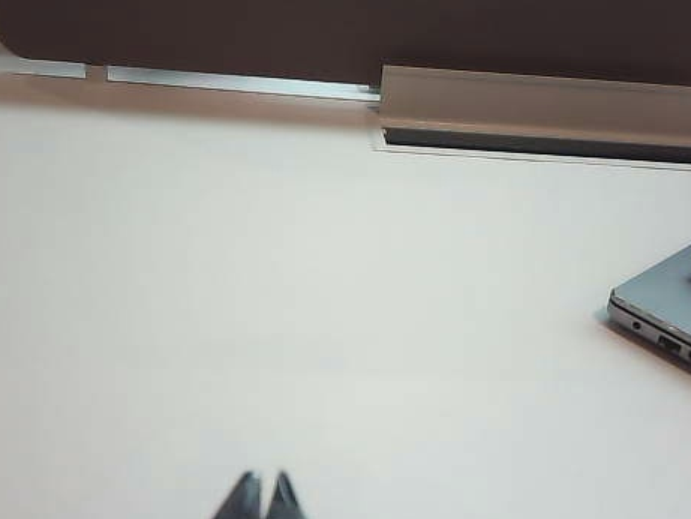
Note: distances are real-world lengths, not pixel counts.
Distance, pixel (480, 332) to pixel (429, 470)? Roughly is fine.
Just about 5 in.

Give me the depth of pixel (678, 363). Roughly is fine.
It's about 16 in away.

How much farther away does pixel (38, 63) sit than pixel (558, 287)? Roughly is fine.
Pixel (38, 63) is 15 in farther back.

